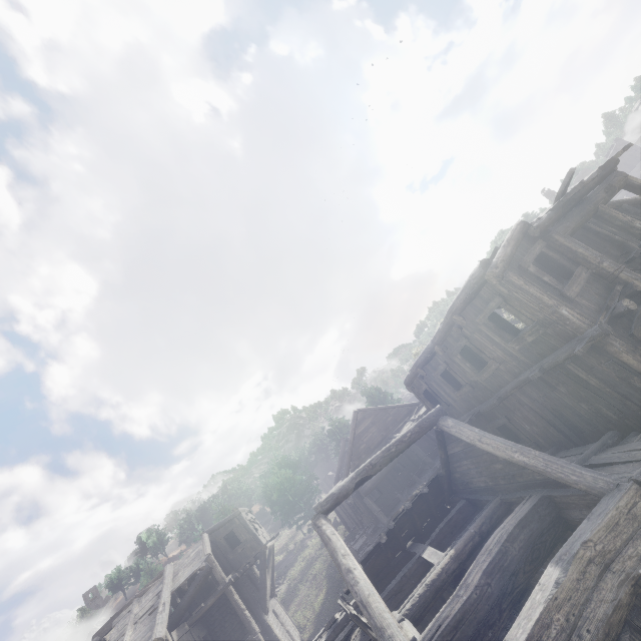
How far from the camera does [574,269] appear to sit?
8555 millimetres

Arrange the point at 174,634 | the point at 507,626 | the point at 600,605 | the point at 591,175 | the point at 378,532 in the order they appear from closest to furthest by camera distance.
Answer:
the point at 600,605
the point at 591,175
the point at 507,626
the point at 174,634
the point at 378,532

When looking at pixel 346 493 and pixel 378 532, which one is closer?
pixel 346 493

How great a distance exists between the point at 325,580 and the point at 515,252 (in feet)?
96.0

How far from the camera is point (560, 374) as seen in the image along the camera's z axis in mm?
8578

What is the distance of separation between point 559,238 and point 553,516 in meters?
7.01

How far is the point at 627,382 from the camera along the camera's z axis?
7.45 m

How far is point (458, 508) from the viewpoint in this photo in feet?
35.7

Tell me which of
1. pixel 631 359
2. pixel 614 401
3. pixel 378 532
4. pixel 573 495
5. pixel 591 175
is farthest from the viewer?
pixel 378 532

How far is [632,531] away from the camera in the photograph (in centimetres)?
507

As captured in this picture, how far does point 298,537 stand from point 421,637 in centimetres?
5331

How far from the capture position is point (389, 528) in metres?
10.8

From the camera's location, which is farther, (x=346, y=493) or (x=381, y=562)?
(x=381, y=562)

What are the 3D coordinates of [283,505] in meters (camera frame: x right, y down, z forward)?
(-4.23, 21.39, 37.09)

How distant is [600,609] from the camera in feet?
15.0

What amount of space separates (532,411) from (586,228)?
25.0 ft

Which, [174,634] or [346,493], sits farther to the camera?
[174,634]

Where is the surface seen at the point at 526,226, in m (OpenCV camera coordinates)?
(6.00, -2.73, 9.34)

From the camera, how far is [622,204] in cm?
1306

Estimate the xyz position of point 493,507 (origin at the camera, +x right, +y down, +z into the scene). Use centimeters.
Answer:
(487, 526, 903)

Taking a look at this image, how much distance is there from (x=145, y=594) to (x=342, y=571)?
18.5 meters

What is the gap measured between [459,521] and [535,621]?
22.0ft

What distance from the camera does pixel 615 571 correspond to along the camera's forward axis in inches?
189
